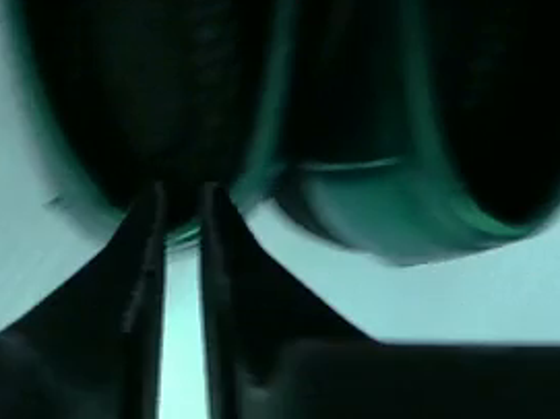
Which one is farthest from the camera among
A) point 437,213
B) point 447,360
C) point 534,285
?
point 534,285

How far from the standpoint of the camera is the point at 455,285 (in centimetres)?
35.1

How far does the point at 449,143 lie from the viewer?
229 mm

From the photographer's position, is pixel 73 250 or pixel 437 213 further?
pixel 73 250

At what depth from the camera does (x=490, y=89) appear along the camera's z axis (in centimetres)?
23.4

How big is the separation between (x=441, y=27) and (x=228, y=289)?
15.2cm

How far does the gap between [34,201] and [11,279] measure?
3.0 centimetres

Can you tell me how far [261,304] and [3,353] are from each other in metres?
0.059

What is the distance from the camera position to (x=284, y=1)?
20.5 centimetres

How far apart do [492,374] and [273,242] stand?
29.2 cm

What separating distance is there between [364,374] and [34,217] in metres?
0.283

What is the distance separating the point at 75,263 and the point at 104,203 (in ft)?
0.406

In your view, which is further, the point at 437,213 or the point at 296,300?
the point at 437,213

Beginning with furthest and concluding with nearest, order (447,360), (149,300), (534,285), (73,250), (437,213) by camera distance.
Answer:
1. (534,285)
2. (73,250)
3. (437,213)
4. (149,300)
5. (447,360)

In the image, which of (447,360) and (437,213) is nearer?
(447,360)

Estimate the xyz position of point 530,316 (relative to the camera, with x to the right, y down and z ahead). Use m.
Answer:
(0.104, 0.044, 0.360)

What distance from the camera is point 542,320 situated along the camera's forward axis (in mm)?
362

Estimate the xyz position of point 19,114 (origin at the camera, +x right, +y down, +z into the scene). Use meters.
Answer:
(-0.099, -0.036, 0.299)

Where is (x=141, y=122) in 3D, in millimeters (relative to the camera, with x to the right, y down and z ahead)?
(-35, -22, 204)

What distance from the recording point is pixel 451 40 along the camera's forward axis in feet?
0.758

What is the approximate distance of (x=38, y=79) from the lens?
0.193 metres

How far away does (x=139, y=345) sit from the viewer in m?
0.083

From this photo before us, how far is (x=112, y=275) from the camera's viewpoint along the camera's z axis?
10.3cm
